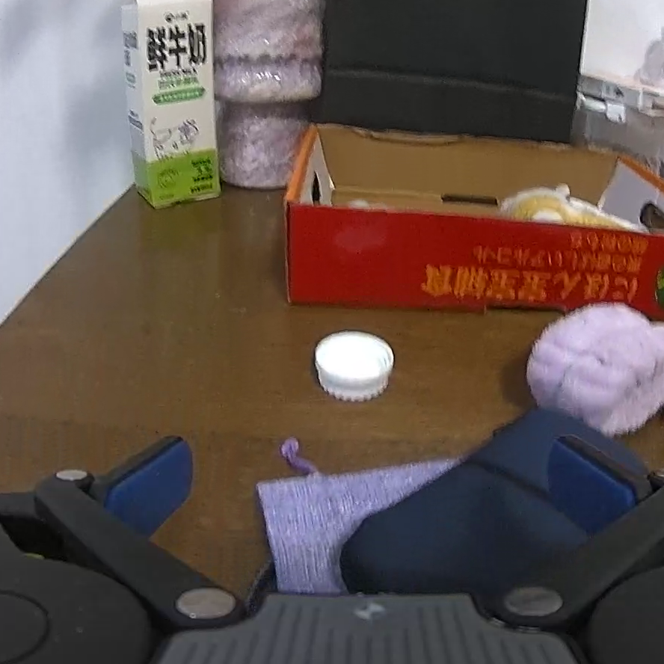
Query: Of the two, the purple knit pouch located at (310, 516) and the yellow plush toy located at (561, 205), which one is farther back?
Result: The yellow plush toy.
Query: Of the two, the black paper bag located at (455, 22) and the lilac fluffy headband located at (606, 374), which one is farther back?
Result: The black paper bag.
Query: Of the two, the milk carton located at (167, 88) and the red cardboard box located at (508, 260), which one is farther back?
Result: The milk carton.
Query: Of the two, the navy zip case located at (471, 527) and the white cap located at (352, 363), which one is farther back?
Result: The white cap.
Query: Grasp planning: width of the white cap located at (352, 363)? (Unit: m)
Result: About 0.041 m.
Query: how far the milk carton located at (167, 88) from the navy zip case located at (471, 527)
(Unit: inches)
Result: About 17.6 in.
